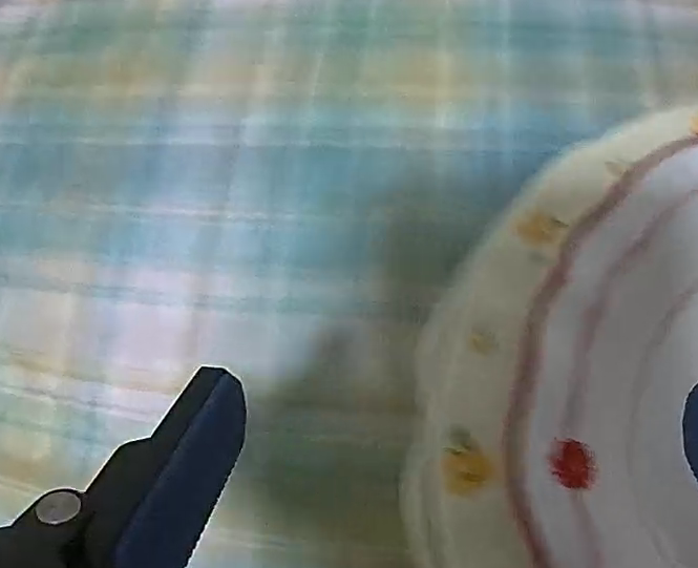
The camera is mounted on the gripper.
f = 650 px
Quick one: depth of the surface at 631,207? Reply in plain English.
The depth is 15.5 cm.

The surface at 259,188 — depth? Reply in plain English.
The camera is 22.9 cm from the surface at 259,188.

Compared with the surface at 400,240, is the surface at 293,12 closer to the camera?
nope

